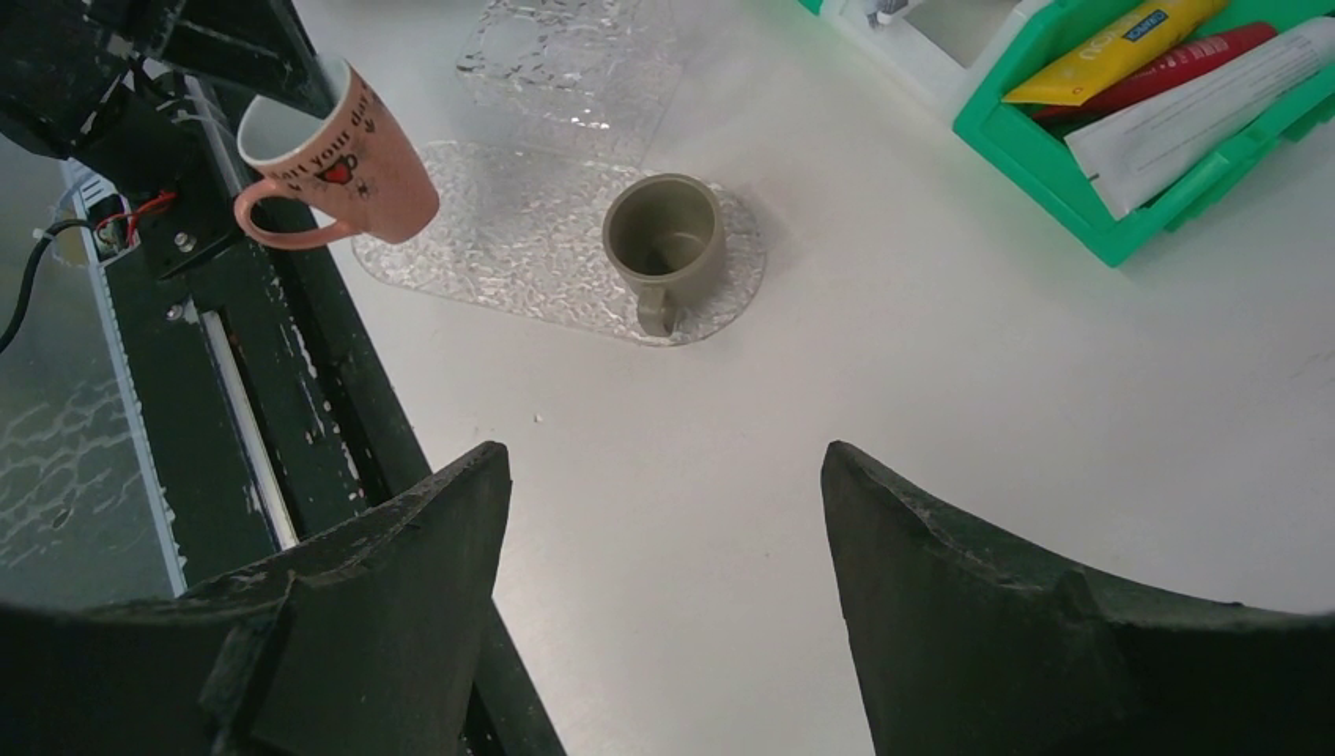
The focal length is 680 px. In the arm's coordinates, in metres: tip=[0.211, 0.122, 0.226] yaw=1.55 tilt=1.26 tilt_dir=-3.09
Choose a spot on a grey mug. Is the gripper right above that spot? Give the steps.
Grey mug: pixel (665, 237)
Going straight down, the gripper lands at: (756, 557)
Gap right in the image ≈ -0.045 m
Gap up in the image ≈ 0.186 m
Image right, in the arm's axes = (cos(yaw), sin(yaw)) = (cos(1.55), sin(1.55)) = (0.021, 1.000)
Image up, in the arm's axes = (-sin(yaw), cos(yaw)) = (-1.000, 0.021)
Move = gap right × image right + gap up × image up = -0.045 × (0.021, 1.000) + 0.186 × (-1.000, 0.021) = (-0.187, -0.041) m
Target = tip + move = (0.211, 0.122) + (-0.187, -0.041) = (0.024, 0.081) m
Distance to move = √((-0.187)² + (-0.041)²) = 0.191 m
Lined up (within 0.02 m)? 0.191 ≥ 0.02, so no
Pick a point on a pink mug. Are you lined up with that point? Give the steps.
Pink mug: pixel (340, 164)
Going straight down, the gripper lands at: (756, 557)
Gap right in the image ≈ -0.186 m
Gap up in the image ≈ 0.180 m
Image right, in the arm's axes = (cos(yaw), sin(yaw)) = (cos(1.55), sin(1.55)) = (0.021, 1.000)
Image up, in the arm's axes = (-sin(yaw), cos(yaw)) = (-1.000, 0.021)
Move = gap right × image right + gap up × image up = -0.186 × (0.021, 1.000) + 0.180 × (-1.000, 0.021) = (-0.184, -0.182) m
Target = tip + move = (0.211, 0.122) + (-0.184, -0.182) = (0.027, -0.060) m
Distance to move = √((-0.184)² + (-0.182)²) = 0.259 m
Lined up (within 0.02 m)? 0.259 ≥ 0.02, so no
